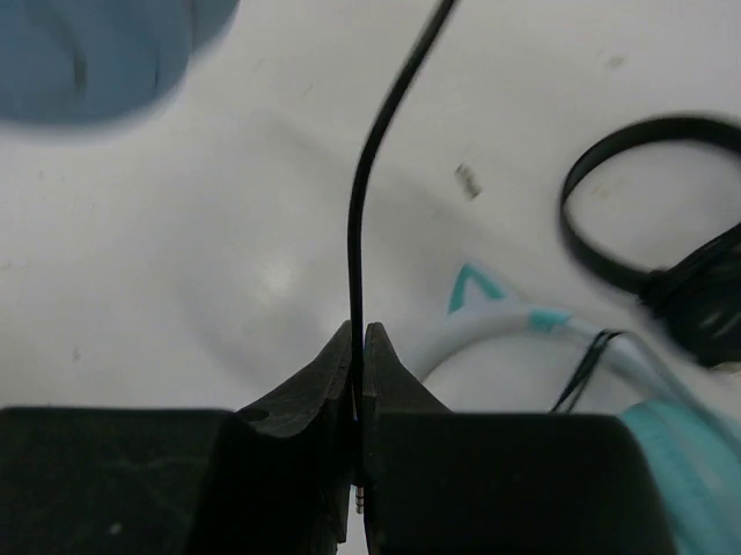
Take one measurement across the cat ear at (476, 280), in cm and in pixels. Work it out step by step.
Real size ≈ 2.6 cm
Edge pixels: (473, 264), (481, 301)
Size in pixels = √((481 - 473)² + (301 - 264)²) = 38 px
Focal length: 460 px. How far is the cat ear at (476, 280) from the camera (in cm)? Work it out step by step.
Depth = focal length · real size / size in pixels = 460 · 2.6 / 38 = 31.5 cm
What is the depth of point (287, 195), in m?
0.375
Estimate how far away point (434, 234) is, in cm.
34.6
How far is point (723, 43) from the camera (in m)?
0.369
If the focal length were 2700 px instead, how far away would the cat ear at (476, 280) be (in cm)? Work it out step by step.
Depth = focal length · real size / size in pixels = 2700 · 2.6 / 38 = 184.7 cm
